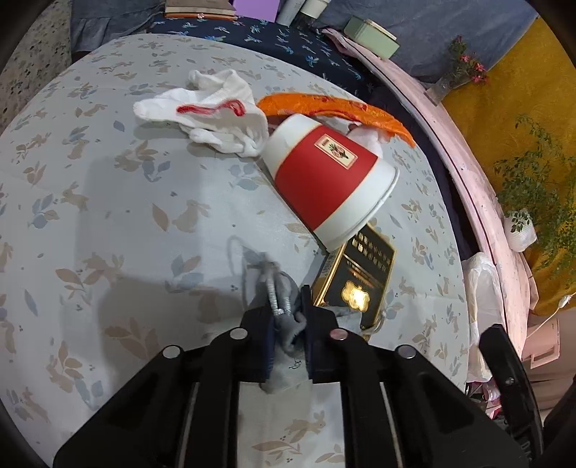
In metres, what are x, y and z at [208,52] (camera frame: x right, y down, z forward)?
(-0.118, -0.269, 0.229)

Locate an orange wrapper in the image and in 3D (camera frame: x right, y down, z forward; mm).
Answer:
(342, 108), at (46, -107, 163)

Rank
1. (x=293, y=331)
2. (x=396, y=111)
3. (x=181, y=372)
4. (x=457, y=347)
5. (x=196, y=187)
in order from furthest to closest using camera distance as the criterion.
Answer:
(x=396, y=111) → (x=457, y=347) → (x=196, y=187) → (x=293, y=331) → (x=181, y=372)

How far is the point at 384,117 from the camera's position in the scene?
0.548 ft

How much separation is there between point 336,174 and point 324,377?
11.3 cm

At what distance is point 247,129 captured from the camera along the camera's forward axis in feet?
0.487

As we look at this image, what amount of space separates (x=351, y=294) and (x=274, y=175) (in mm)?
101

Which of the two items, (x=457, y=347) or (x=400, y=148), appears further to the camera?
(x=400, y=148)

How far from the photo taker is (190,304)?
0.113 meters

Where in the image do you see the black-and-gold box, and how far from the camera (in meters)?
(360, 277), 0.150 meters

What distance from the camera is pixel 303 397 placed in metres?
0.114

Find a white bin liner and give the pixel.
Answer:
(481, 306)

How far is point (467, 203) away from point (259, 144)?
489 mm

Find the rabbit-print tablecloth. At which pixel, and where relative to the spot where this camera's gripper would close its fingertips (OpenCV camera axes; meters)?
(108, 180), offset (-0.124, -0.072, -0.018)

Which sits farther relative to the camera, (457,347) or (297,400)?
(457,347)

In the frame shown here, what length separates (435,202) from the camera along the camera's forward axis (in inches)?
11.82

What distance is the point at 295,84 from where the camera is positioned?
0.264 m

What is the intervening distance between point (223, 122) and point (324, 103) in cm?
8.9

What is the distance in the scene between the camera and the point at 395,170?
14.6 cm

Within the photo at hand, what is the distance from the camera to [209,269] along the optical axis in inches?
4.93

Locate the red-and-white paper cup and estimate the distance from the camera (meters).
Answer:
(324, 176), 0.136 meters

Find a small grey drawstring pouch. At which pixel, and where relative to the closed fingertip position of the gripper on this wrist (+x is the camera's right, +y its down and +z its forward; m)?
(279, 306), offset (-0.004, 0.001, -0.025)

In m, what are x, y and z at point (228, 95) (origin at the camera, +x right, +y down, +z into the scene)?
(-0.049, -0.112, 0.149)
